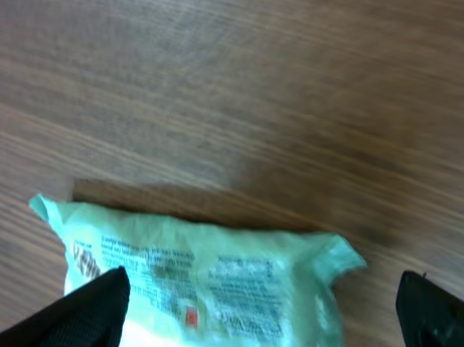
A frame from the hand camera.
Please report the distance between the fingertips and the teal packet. 20 mm.
